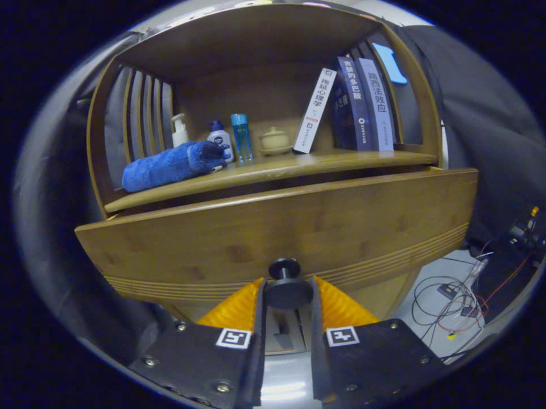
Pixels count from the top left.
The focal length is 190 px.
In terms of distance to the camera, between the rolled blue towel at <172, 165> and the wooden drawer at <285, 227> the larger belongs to the rolled blue towel.
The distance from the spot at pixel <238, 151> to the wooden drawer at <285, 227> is 0.381 m.
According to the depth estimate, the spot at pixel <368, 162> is 0.205 m from the camera.
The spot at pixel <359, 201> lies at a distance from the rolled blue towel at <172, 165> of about 0.259 m.
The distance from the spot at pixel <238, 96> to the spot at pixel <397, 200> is 0.549 m.
